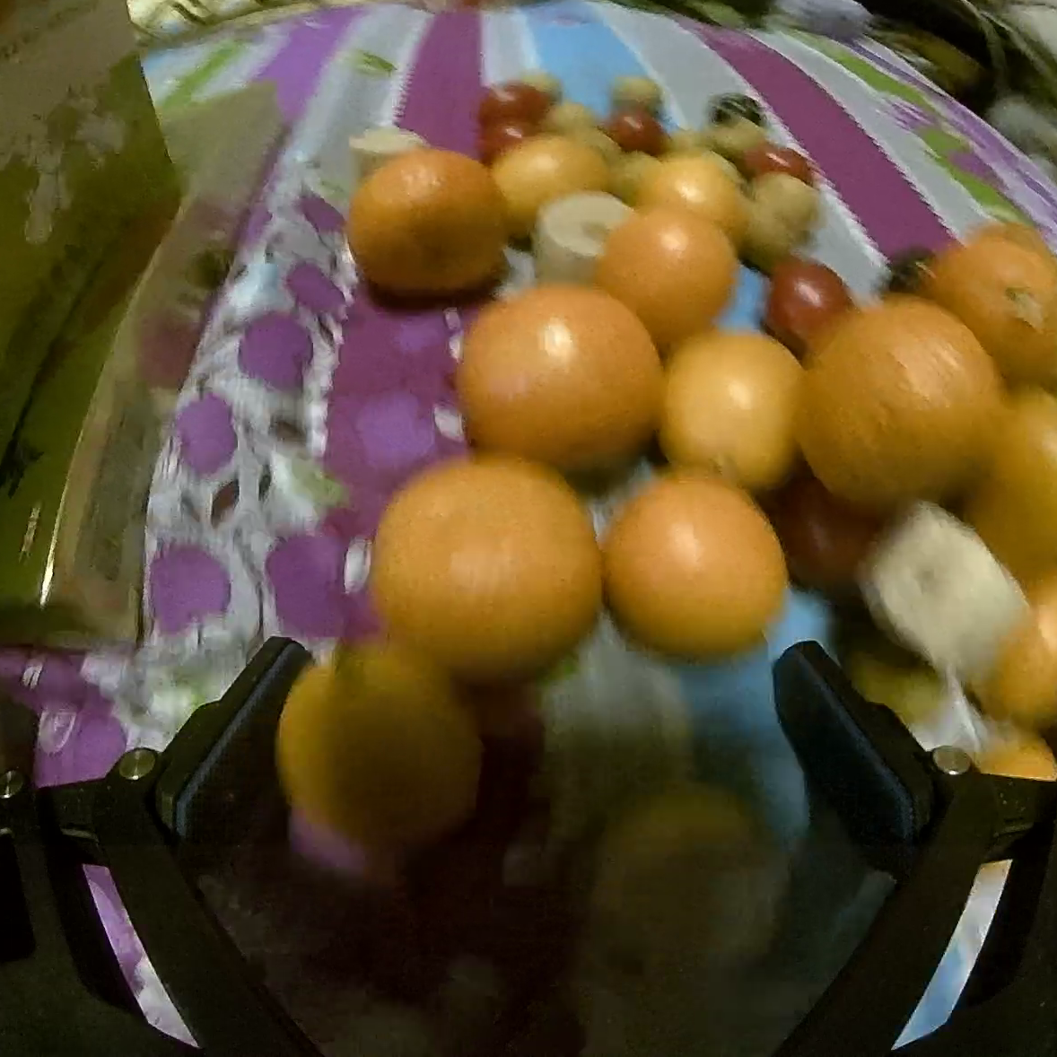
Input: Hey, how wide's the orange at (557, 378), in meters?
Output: 0.038
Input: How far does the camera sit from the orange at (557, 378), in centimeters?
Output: 9.6
